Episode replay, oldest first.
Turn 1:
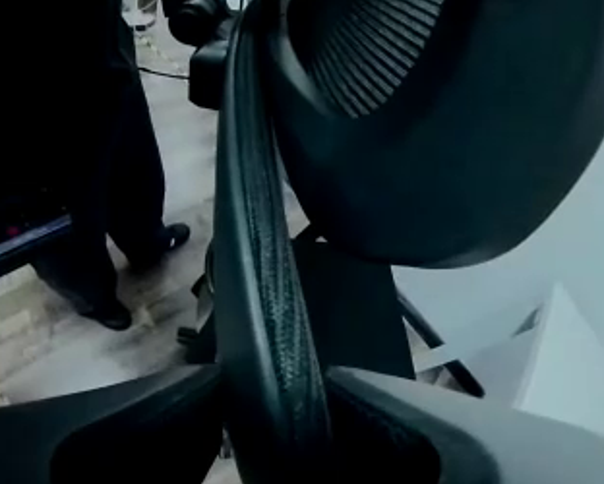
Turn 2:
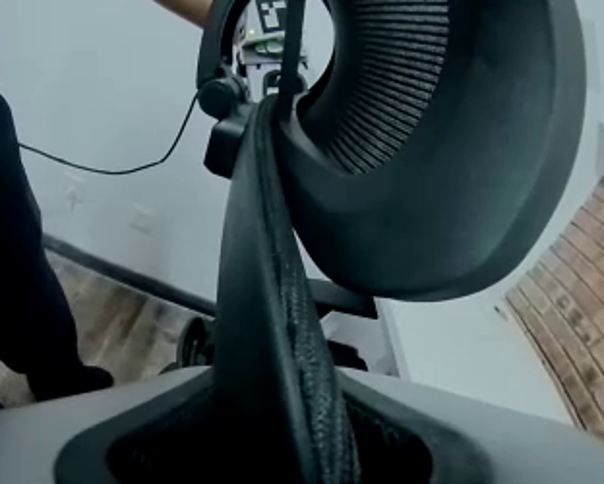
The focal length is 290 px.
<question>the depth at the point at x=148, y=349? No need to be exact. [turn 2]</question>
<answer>Around 1.00 m.</answer>
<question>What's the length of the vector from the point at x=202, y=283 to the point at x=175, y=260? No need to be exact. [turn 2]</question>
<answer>Around 0.15 m.</answer>
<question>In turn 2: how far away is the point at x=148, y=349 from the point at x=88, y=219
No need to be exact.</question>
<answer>Around 0.56 m.</answer>
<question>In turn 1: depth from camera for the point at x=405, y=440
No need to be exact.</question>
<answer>Around 0.07 m.</answer>
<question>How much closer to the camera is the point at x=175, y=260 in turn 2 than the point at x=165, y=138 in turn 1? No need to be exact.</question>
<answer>0.40 m.</answer>
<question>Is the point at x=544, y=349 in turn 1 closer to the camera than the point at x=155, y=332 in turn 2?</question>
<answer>Yes.</answer>
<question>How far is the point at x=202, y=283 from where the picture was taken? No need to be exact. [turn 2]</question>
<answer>Around 1.18 m.</answer>
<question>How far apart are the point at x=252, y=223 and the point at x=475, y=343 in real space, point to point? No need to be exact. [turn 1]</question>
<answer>Around 1.07 m.</answer>
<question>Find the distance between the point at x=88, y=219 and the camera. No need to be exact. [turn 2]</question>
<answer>Around 0.97 m.</answer>
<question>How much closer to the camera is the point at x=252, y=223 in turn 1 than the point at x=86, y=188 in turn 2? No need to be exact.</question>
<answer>0.80 m.</answer>
